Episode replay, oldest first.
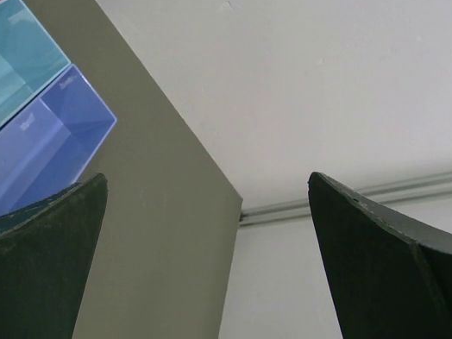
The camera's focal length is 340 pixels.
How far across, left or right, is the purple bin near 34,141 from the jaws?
left by 0.183 metres
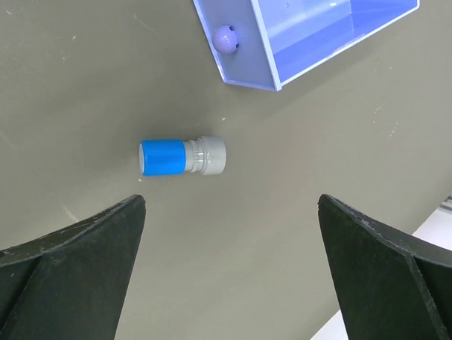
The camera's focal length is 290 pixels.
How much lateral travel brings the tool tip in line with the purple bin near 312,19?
right by 0.075 metres
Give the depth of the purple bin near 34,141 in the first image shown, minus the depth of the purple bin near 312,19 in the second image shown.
0.070 metres
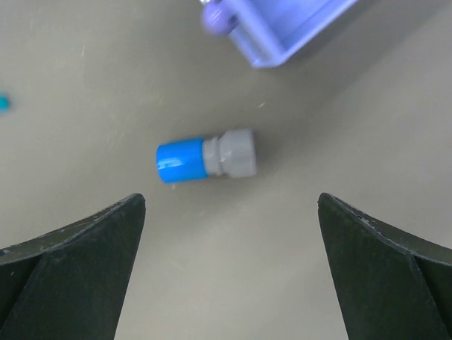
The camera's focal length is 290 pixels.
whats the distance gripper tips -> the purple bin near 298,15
0.131 metres
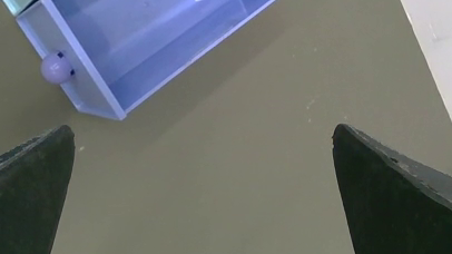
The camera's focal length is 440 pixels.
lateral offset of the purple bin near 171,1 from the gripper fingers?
left by 0.028 metres
